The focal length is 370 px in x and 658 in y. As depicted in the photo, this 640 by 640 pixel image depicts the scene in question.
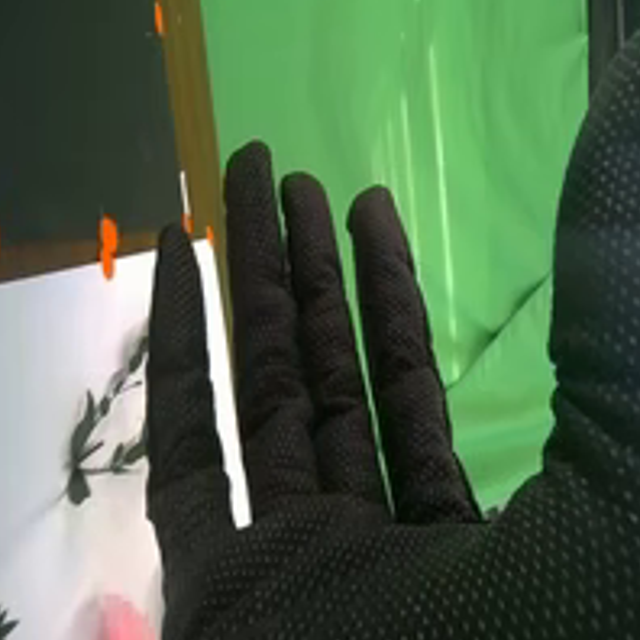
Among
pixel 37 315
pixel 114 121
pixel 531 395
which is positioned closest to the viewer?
pixel 37 315

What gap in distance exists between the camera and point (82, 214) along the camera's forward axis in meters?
0.230

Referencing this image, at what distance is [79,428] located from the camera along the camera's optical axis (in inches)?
8.34

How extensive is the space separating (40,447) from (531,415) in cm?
154.0

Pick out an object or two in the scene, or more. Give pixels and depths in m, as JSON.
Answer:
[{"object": "pink flower", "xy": [127, 638], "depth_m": 0.202}]

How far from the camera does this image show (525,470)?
54.48 inches

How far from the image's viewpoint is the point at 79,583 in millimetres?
201

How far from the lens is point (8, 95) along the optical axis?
188mm

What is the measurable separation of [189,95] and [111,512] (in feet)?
0.938

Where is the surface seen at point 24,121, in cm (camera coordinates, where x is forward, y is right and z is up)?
(19.5, -15.5, 5.9)

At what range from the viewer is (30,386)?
0.605 feet

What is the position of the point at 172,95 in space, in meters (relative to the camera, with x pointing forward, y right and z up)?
(0.375, -0.150, 0.129)

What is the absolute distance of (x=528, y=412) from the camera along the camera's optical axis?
54.27 inches

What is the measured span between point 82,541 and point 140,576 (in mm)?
55

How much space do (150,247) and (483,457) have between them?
1373 millimetres

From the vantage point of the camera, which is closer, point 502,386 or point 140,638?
point 140,638

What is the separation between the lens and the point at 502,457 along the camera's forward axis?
1.386 metres
